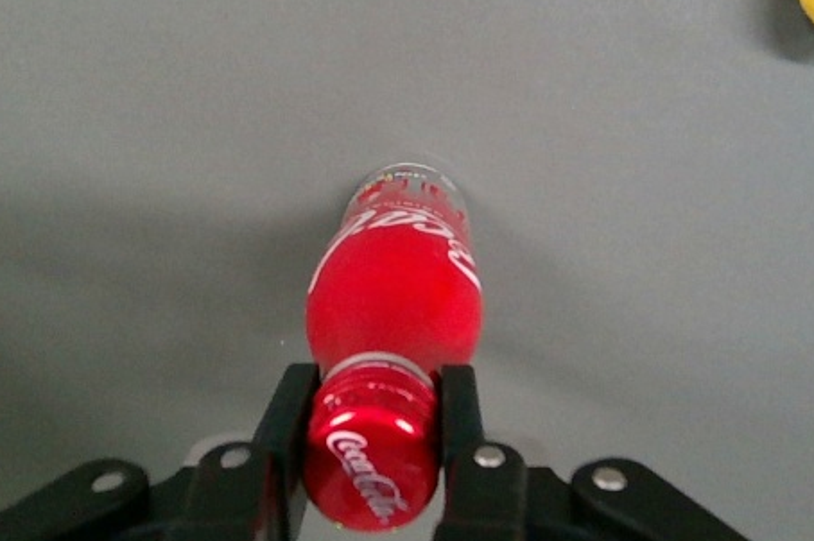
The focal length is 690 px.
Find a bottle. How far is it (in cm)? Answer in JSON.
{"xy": [395, 287], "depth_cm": 17.3}
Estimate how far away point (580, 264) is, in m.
0.310
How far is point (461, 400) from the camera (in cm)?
13.1
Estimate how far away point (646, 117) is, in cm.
29.7
